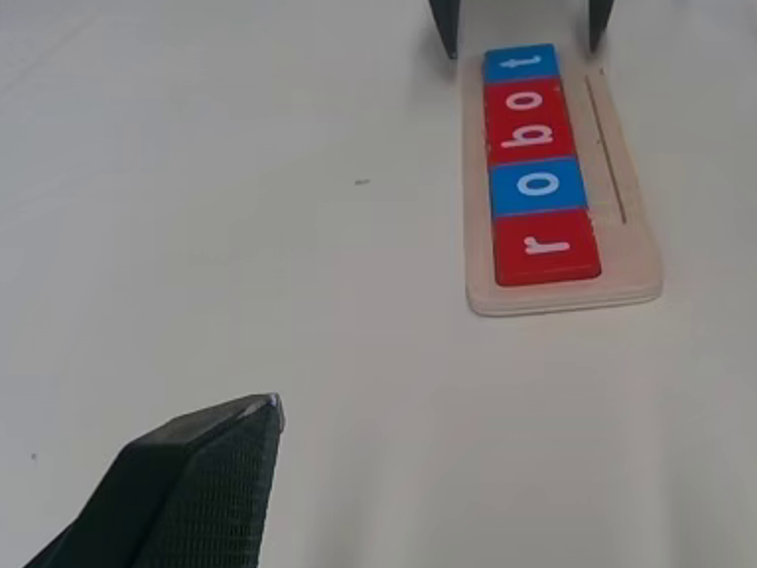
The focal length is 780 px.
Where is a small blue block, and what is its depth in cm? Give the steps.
Pixel: (549, 184)
Edge pixels: (491, 191), (581, 182)
Size in the image = √((581 − 491)² + (191 − 182)²) = 90 px
Actual size ≈ 3.0 cm
Distance from the camera = focal length × actual size ÷ size in the image = 780 × 3.0 ÷ 90 = 26.0 cm
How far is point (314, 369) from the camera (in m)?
0.221
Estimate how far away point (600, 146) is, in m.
0.280
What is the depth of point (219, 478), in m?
0.081
